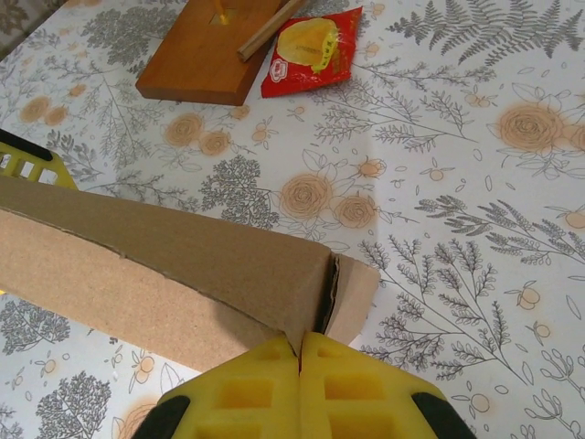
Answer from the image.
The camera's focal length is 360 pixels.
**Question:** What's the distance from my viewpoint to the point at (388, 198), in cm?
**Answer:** approximately 26.0 cm

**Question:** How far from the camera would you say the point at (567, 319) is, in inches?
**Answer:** approximately 7.9 in

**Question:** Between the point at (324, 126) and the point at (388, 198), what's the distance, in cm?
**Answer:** approximately 8.9 cm

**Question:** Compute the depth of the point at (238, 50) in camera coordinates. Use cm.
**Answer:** approximately 32.6 cm

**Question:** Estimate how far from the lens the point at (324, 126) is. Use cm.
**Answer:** approximately 30.4 cm

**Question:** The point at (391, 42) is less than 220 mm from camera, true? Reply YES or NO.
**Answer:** NO

